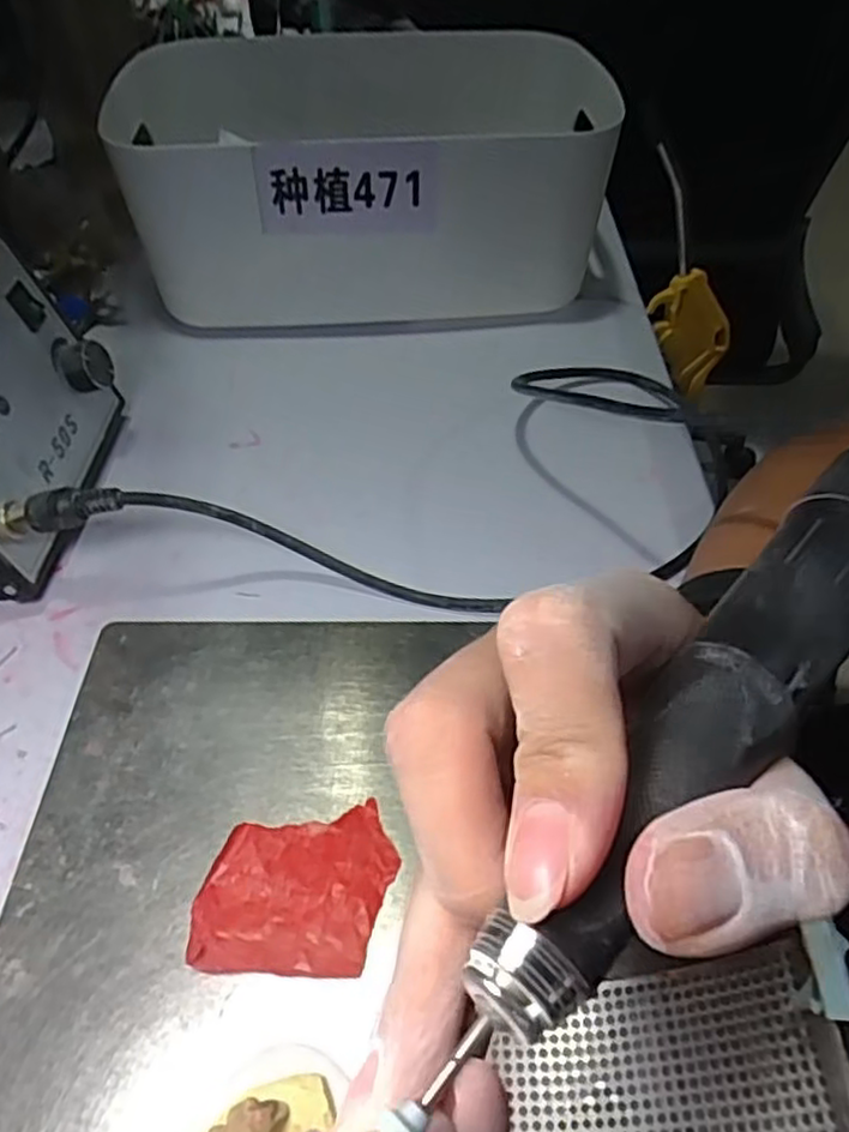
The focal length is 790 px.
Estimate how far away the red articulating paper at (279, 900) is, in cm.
27.2
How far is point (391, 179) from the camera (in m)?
0.47
